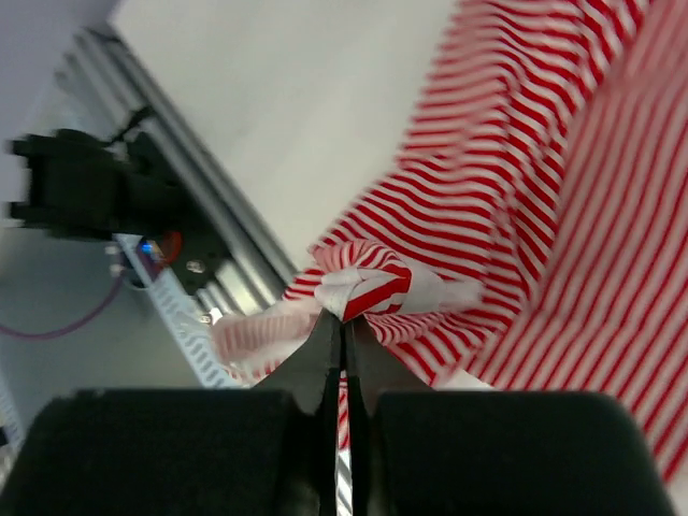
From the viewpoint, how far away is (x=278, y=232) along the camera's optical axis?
386mm

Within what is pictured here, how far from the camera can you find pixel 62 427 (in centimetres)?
3.2

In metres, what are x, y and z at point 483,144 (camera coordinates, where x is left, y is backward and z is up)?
(-0.090, -0.279, 0.079)

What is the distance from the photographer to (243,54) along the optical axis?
0.416 metres

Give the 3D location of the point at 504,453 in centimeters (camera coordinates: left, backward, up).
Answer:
(-1.2, -3.1, -1.4)

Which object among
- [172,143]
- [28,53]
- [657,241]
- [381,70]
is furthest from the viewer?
[28,53]

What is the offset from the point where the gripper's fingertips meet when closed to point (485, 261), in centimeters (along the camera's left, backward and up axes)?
(-9.2, -12.7, 2.0)

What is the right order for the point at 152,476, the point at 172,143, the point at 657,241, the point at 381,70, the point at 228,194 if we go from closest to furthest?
the point at 152,476 → the point at 657,241 → the point at 381,70 → the point at 228,194 → the point at 172,143

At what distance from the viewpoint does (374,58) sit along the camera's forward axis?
347 millimetres

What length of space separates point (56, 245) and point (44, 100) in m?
0.211

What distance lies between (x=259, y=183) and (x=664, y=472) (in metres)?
0.370

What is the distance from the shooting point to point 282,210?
386mm

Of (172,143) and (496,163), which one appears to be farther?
(172,143)

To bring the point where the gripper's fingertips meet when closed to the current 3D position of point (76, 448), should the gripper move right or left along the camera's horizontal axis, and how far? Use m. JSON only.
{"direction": "left", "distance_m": 0.018}

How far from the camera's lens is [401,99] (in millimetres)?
334

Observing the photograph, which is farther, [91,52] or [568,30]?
[91,52]

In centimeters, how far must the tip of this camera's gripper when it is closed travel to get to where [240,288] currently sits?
27.6

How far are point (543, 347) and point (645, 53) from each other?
0.641ft

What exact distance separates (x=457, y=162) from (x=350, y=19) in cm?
17.3

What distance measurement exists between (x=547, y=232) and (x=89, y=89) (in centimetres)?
57.3

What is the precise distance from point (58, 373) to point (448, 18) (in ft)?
2.006

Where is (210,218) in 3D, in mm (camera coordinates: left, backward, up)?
(139, -423, 44)

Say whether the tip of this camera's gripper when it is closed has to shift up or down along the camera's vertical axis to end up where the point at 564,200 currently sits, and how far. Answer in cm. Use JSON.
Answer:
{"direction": "up", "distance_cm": 6.0}

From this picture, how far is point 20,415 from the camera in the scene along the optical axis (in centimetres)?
58.5

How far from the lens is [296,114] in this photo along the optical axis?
383 millimetres

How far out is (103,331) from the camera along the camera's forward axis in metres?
0.506

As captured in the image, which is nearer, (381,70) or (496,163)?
(496,163)
